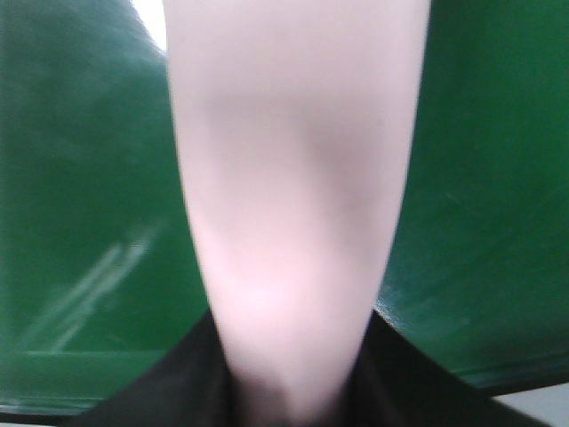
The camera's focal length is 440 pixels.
How far away does point (156, 223) sit from the point where this was shot?
(1) 101 millimetres
(2) 372 millimetres
(3) 715 millimetres
(4) 194 millimetres
4
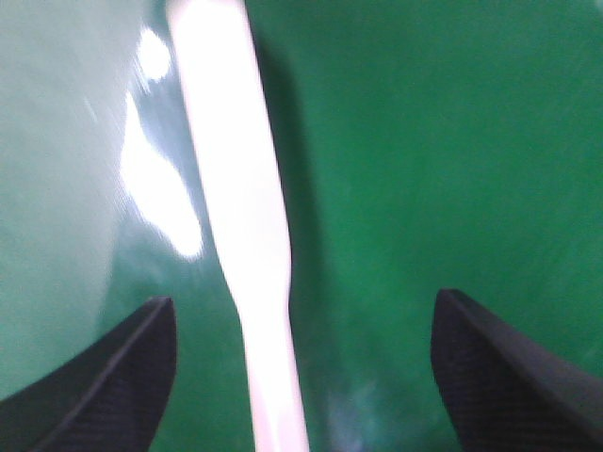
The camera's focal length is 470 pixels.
How far away does point (256, 159) sit from the point where this was shot?
(1) 142 millimetres
(2) 86 millimetres
(3) 234 millimetres
(4) 385 millimetres
3
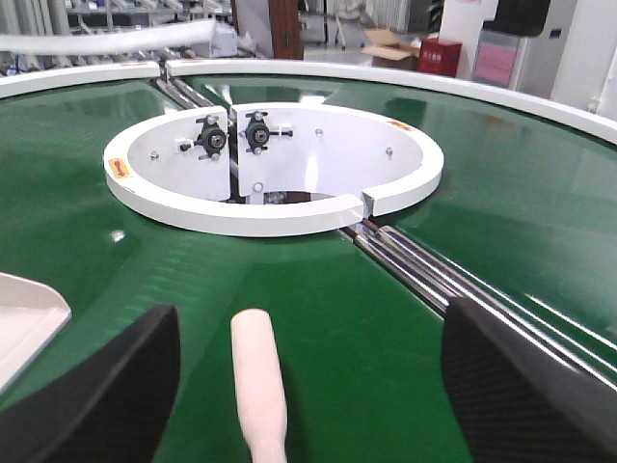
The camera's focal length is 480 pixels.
How far away does point (91, 209) sit from the point where this was shot?
(1) 746 millimetres
(2) 1547 millimetres
1
